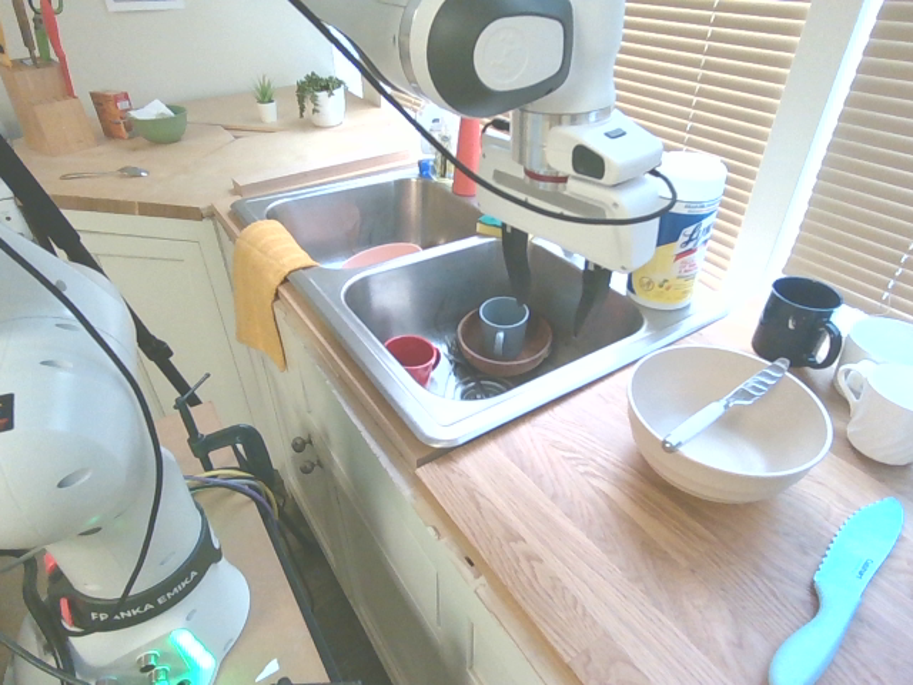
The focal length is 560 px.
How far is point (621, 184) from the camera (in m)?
0.431
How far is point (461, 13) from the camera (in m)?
0.349
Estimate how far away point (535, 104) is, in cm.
43.5
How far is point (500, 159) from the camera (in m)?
0.530
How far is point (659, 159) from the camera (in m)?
0.434
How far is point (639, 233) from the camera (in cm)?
44.1
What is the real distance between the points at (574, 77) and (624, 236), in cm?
12.5
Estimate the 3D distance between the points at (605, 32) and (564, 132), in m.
0.072
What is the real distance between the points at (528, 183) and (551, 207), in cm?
3.5
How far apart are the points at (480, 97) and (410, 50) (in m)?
0.059
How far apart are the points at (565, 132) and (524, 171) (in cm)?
8.3
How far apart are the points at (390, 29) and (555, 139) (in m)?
0.147
